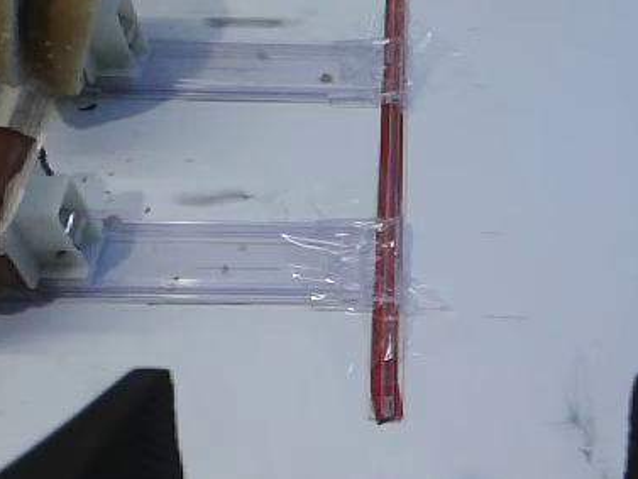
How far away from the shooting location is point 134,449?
4.14 inches

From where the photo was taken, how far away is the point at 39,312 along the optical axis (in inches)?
13.24

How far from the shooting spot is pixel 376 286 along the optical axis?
0.331 m

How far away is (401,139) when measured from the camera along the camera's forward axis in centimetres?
37.3

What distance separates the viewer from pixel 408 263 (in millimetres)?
336

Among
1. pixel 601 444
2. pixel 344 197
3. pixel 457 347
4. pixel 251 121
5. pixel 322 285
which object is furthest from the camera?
pixel 251 121

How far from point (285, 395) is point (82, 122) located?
0.168 m

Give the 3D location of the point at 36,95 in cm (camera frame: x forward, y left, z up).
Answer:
(40.2, 13.1, 6.8)

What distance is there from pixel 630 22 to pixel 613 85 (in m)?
0.048

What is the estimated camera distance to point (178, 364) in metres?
0.319

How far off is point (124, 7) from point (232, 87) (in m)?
0.059

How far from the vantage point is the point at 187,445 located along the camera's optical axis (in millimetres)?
301

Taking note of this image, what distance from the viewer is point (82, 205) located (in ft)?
1.072

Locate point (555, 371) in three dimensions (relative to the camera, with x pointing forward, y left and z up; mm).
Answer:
(305, -89, -50)

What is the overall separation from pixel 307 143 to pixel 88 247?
0.344 ft

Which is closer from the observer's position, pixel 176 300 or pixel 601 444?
pixel 601 444

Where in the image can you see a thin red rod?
(395, 78)
